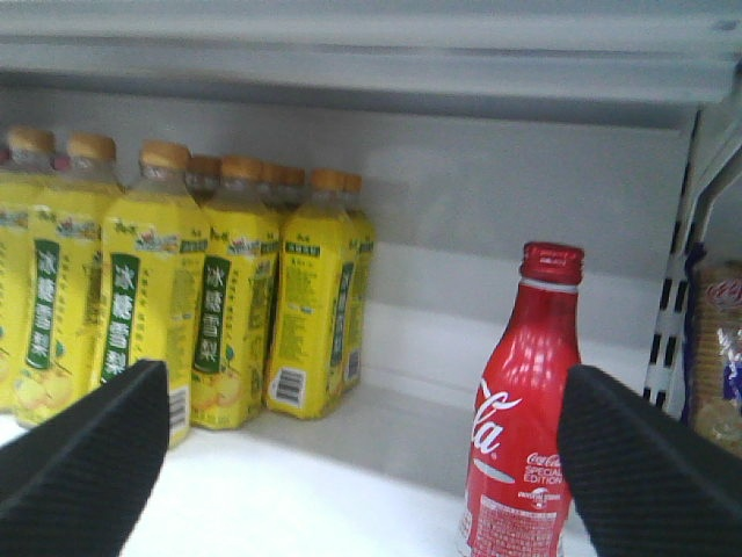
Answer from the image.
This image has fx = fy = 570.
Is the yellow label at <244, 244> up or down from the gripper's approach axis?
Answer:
down
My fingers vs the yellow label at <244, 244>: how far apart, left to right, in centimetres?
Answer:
left 9.4 cm
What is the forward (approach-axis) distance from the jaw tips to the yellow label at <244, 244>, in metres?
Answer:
0.311 m
